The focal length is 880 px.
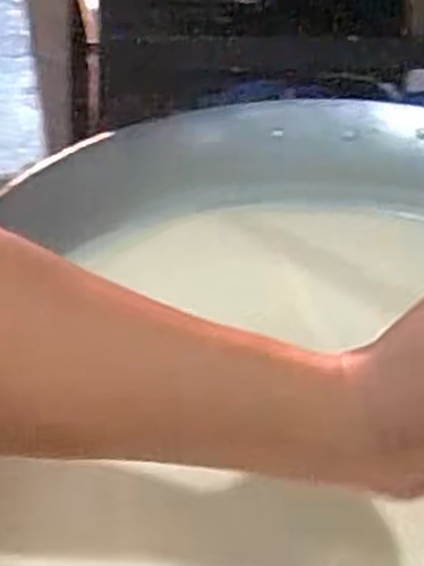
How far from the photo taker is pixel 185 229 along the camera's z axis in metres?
0.648

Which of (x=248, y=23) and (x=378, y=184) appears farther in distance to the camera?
(x=248, y=23)

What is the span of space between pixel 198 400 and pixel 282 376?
0.100 ft

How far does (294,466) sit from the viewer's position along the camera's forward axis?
1.033ft

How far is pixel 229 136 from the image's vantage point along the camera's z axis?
655 millimetres

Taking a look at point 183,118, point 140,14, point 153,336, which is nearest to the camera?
point 153,336

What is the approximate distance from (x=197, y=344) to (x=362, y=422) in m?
0.062

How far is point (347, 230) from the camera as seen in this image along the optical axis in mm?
663

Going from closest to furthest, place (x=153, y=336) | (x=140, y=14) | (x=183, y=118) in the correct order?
1. (x=153, y=336)
2. (x=183, y=118)
3. (x=140, y=14)

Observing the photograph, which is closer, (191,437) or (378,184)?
(191,437)

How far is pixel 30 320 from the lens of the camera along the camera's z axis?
30.1 centimetres

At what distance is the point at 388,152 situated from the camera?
0.678m

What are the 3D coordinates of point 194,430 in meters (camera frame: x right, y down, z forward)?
(-0.006, 0.051, 0.313)

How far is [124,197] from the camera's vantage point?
640 mm

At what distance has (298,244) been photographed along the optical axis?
0.659 metres

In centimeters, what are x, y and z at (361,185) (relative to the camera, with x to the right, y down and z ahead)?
(11.4, -7.5, 67.1)

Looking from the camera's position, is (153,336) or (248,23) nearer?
(153,336)

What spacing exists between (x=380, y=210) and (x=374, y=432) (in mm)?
384

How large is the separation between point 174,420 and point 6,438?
0.193 feet

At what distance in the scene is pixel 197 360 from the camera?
1.007 feet

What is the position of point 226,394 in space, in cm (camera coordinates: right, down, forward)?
(0.5, 3.8, 30.9)

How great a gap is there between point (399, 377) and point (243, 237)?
0.366m

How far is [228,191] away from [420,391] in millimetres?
378
